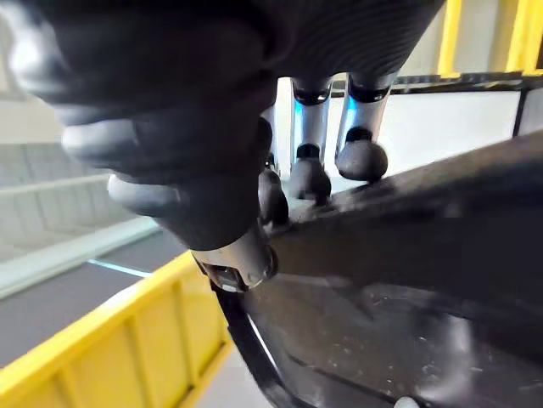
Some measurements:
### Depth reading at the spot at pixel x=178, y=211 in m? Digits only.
0.062

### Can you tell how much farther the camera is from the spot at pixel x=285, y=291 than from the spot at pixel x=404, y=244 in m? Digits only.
0.037

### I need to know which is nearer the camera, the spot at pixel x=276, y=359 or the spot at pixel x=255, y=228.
spot at pixel x=255, y=228

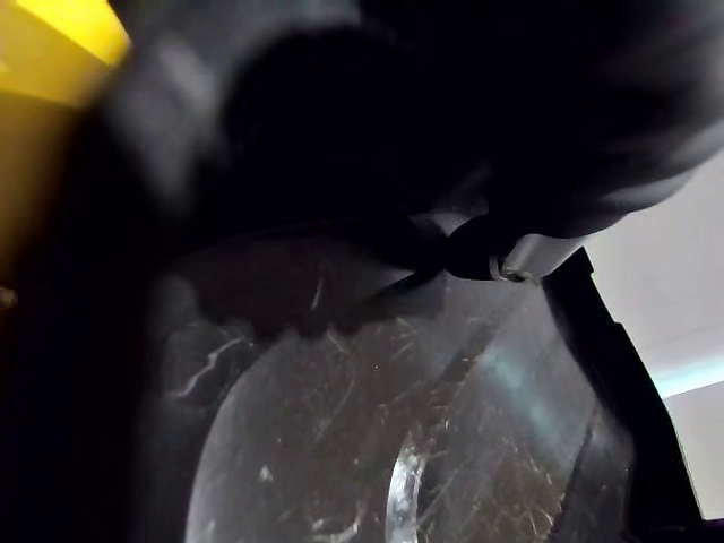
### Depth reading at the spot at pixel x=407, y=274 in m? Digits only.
0.118

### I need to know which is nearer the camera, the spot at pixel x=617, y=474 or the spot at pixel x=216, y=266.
spot at pixel x=216, y=266

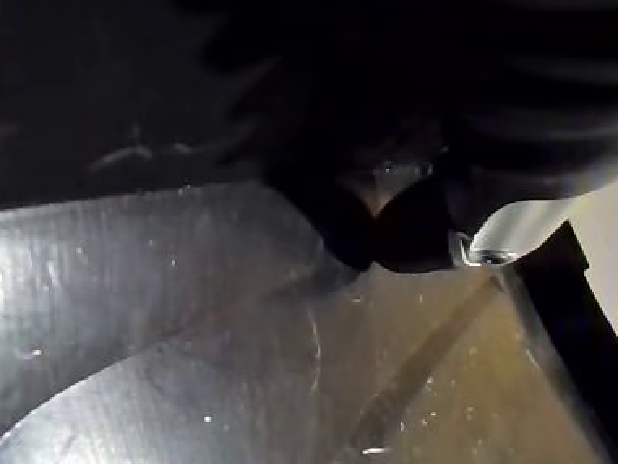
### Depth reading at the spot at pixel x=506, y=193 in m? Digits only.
0.099

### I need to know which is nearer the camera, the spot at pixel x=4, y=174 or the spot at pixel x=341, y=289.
spot at pixel x=4, y=174

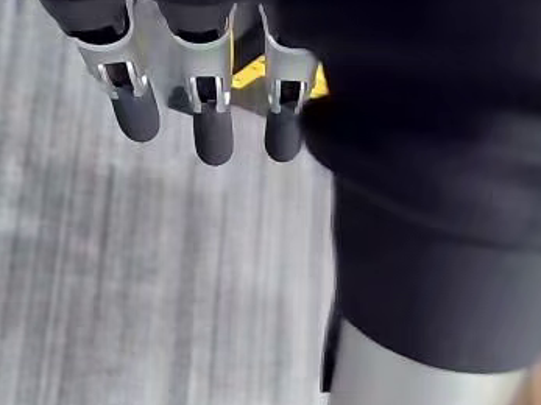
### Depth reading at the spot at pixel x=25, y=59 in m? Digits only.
0.614

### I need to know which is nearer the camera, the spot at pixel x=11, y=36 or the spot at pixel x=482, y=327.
spot at pixel x=482, y=327

